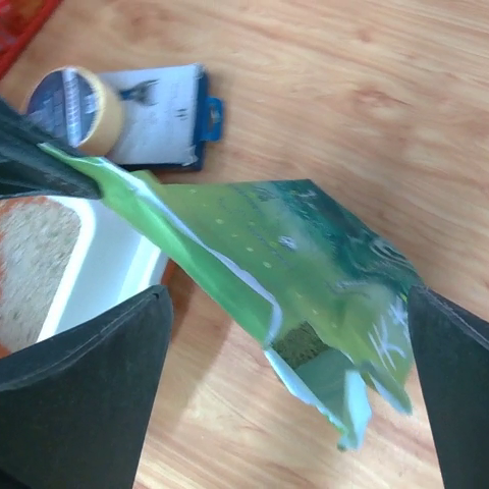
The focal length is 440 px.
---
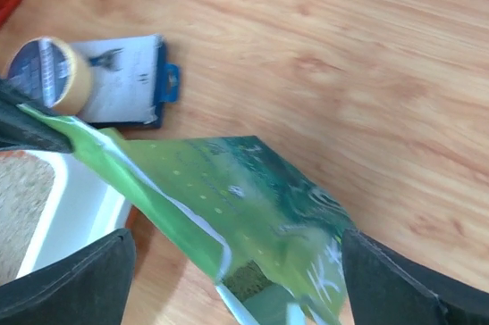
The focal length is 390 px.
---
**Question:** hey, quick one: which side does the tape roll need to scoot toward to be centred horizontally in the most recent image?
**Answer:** Right.

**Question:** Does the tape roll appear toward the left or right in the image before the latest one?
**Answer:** Left.

